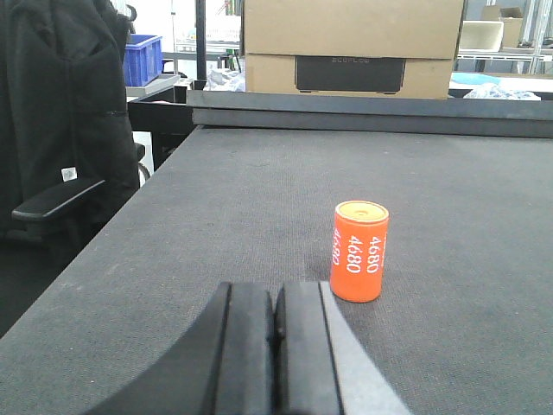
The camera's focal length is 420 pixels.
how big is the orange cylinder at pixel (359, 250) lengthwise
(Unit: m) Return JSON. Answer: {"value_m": 0.088}
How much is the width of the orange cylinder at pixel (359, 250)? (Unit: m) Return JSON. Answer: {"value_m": 0.045}
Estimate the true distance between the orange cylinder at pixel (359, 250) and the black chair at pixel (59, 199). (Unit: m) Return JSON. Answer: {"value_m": 0.659}
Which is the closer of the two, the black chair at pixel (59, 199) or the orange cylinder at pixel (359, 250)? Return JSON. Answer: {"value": "orange cylinder"}
